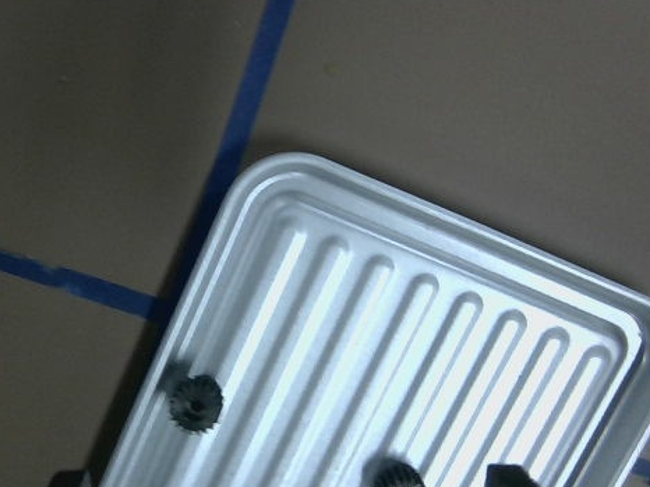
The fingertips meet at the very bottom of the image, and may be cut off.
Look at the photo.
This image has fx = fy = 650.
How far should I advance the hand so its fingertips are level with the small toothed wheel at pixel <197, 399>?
0.100 metres.
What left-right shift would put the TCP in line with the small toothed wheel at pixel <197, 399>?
0.028 metres to the left.
